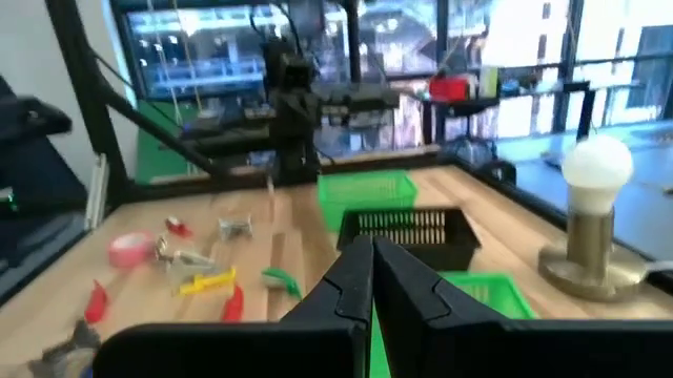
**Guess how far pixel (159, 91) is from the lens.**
336.6cm

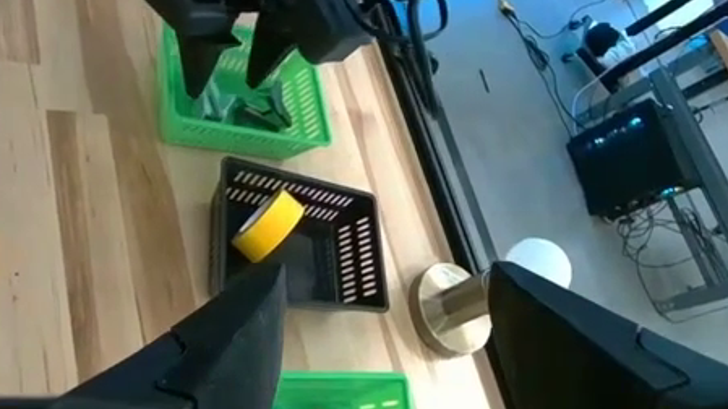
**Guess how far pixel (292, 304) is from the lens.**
42.3cm

